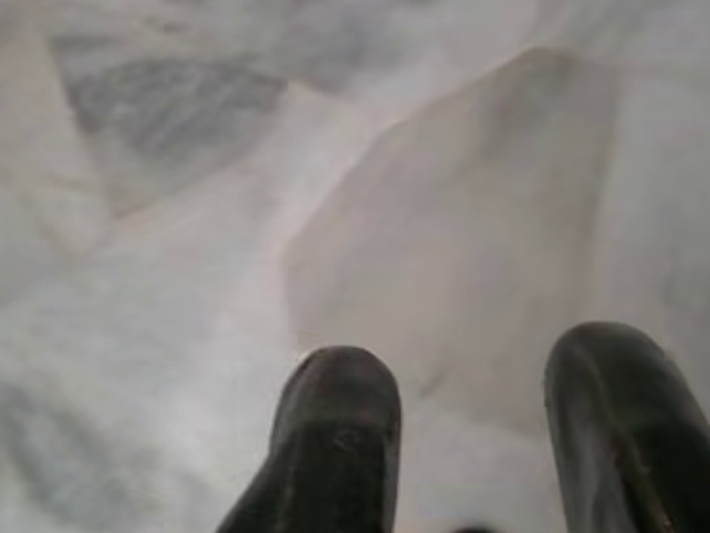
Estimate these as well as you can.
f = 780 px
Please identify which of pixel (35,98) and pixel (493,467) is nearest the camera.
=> pixel (493,467)
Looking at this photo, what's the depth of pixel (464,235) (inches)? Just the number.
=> 26.2
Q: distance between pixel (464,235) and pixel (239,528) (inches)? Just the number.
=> 24.1
